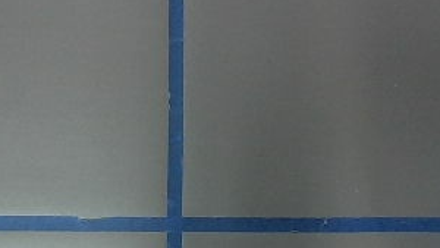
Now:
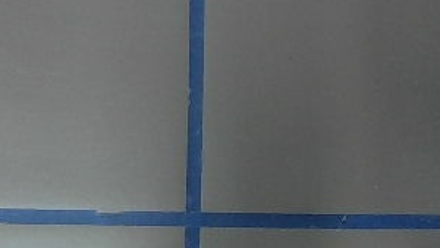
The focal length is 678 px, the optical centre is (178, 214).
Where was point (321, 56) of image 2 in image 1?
[301, 60]
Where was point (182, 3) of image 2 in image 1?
[161, 8]
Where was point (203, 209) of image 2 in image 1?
[184, 214]
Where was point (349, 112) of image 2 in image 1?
[329, 115]
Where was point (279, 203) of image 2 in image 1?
[260, 207]
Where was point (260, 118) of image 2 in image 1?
[240, 122]
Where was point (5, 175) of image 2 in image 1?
out of view
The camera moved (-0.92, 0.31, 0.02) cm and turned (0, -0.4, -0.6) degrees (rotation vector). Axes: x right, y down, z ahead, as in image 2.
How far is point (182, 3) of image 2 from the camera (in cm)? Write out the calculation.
In image 1: (161, 8)
Lens distortion: small
With the camera's turn undone = (161, 8) rotated by (0, 0.4, 0.6) degrees = (168, 8)
Disparity in x = 168 - 182 = -14 px
Pixels from centre = 168 - 178 = -10 px
Depth = (focal length · move right - pixels from centre · move ahead) / disparity = (678 · (-0.92) - (-10) · 0.02) / (-14) = (-623.76 - (-0.2)) / (-14) = -623.56 / (-14) = 44.5 cm
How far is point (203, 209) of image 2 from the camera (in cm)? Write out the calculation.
In image 1: (184, 214)
Lens distortion: small
With the camera's turn undone = (184, 214) rotated by (0, 0.4, 0.6) degrees = (189, 214)
Disparity in x = 189 - 203 = -14 px
Pixels from centre = 189 - 178 = 11 px
Depth = (focal length · move right - pixels from centre · move ahead) / disparity = (678 · (-0.92) - 11 · 0.02) / (-14) = (-623.76 - 0.22) / (-14) = -623.98 / (-14) = 44.6 cm
